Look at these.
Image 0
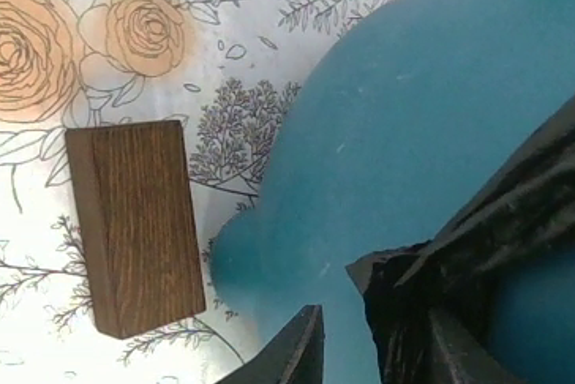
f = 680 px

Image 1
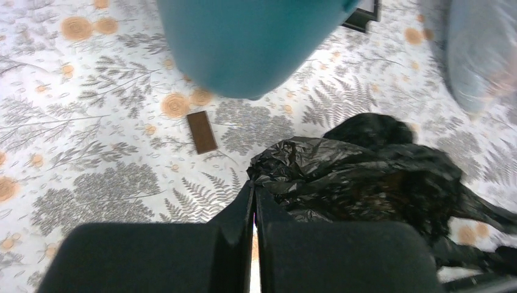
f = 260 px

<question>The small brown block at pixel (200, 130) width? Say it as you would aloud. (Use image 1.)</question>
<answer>Thirty millimetres.</answer>
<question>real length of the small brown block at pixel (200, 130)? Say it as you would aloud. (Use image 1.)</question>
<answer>Sixty millimetres.</answer>
